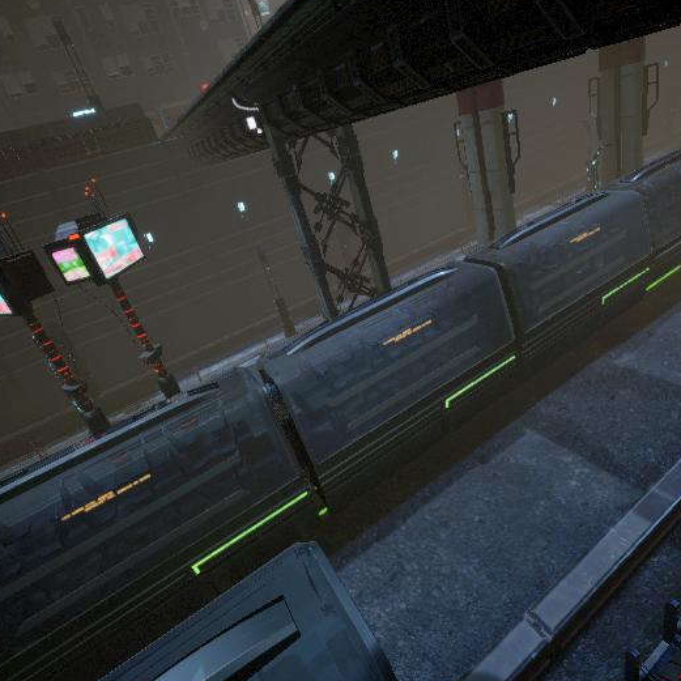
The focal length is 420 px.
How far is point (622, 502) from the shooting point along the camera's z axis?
11.6 meters

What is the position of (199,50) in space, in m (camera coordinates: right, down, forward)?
(-10.54, -21.80, 30.49)

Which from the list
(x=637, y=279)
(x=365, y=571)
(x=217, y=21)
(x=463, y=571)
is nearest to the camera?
(x=463, y=571)

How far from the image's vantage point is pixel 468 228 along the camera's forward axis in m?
34.0

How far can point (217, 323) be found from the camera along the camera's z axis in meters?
27.5

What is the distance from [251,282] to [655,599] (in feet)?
79.3

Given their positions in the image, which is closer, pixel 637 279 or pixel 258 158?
pixel 637 279

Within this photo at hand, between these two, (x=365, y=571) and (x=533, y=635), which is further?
(x=365, y=571)

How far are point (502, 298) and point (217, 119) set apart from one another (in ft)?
40.3

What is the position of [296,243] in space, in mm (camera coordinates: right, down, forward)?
(-2974, -6635, 28103)

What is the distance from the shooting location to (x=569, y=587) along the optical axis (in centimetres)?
954

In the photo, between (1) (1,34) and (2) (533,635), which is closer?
(2) (533,635)

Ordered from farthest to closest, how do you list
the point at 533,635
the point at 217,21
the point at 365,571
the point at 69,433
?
1. the point at 217,21
2. the point at 69,433
3. the point at 365,571
4. the point at 533,635

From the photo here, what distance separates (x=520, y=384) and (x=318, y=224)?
31.7ft

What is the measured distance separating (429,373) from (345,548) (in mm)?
5895

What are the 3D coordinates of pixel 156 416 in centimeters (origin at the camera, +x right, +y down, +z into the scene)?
(-441, 178, 1036)

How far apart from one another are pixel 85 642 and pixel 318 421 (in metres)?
7.77

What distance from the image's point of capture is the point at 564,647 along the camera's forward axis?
9.14 metres

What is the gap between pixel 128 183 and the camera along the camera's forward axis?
74.5 ft

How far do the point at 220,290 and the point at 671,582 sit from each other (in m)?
24.5

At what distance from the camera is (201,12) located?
2984cm

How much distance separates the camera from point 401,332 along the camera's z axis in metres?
12.0

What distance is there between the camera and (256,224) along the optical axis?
26.9 meters
